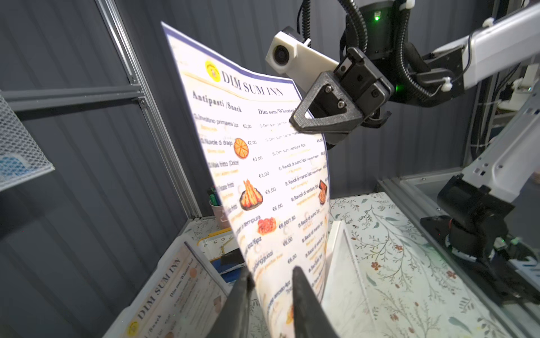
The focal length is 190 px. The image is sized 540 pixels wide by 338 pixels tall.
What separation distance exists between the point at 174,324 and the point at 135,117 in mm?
562

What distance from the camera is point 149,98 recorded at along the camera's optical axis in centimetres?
61.1

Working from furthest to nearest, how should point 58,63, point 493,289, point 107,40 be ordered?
1. point 107,40
2. point 58,63
3. point 493,289

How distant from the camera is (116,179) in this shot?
492 mm

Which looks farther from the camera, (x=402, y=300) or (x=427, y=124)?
(x=427, y=124)

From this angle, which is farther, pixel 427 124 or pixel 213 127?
pixel 427 124

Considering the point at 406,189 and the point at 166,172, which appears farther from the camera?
the point at 166,172

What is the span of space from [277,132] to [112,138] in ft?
1.78

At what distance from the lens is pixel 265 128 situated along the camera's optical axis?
151mm

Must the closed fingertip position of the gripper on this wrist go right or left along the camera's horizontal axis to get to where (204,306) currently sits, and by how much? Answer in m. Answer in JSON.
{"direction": "left", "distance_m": 0.100}

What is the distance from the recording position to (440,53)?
0.25m

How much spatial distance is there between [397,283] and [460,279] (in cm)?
10.9

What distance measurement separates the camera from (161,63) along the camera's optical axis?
580mm

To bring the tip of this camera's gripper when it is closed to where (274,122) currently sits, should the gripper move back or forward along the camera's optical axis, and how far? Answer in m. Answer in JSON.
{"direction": "forward", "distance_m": 0.068}

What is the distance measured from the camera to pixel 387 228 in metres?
0.49

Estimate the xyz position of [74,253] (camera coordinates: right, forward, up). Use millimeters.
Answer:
(-396, 381, -160)

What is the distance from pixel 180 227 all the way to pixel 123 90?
0.46 m

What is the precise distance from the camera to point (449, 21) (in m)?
0.49

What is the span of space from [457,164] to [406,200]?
26.5cm

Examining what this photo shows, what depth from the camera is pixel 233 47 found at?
1.796 ft

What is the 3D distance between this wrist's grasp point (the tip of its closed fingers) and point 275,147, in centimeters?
8.8

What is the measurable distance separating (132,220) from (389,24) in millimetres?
670

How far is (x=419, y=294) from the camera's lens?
34.9cm

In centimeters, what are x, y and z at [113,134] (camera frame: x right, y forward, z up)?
(-41.7, 50.3, 8.4)

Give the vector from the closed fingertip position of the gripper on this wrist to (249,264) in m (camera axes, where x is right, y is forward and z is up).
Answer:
(-0.012, 0.011, 0.000)

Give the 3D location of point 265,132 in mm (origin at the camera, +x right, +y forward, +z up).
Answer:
(-3, 150, 27)

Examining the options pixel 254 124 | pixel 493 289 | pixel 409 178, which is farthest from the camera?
pixel 409 178
